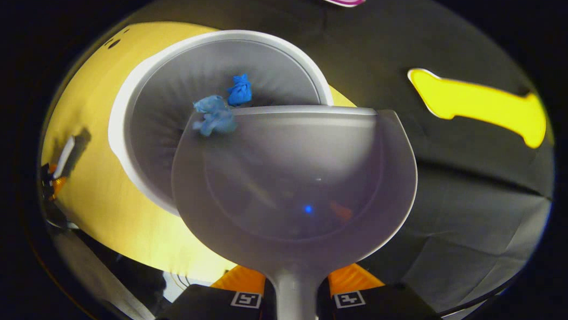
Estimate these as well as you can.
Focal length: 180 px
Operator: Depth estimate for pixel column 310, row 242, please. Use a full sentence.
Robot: From the viewpoint of this photo, pixel column 310, row 242 is 13.3 cm away.
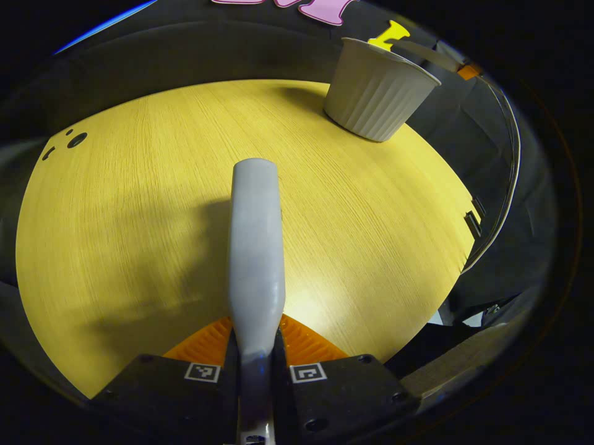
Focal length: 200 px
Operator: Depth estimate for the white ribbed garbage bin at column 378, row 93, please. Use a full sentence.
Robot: From the viewpoint of this photo, the white ribbed garbage bin at column 378, row 93 is 24.8 cm away.
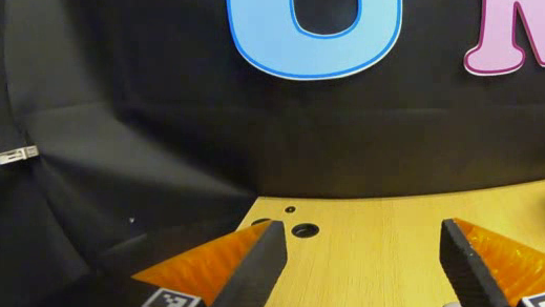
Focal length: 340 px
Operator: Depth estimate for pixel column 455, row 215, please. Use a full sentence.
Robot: From the viewpoint of this photo, pixel column 455, row 215 is 58.1 cm away.
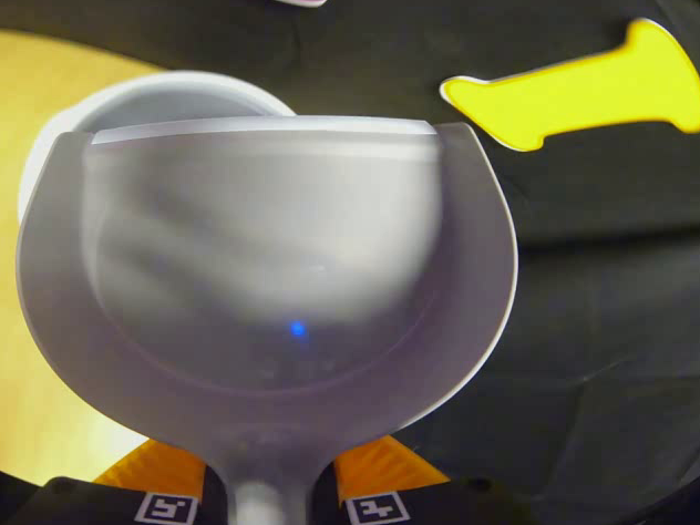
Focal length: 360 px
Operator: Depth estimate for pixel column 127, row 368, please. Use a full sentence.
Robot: From the viewpoint of this photo, pixel column 127, row 368 is 11.8 cm away.
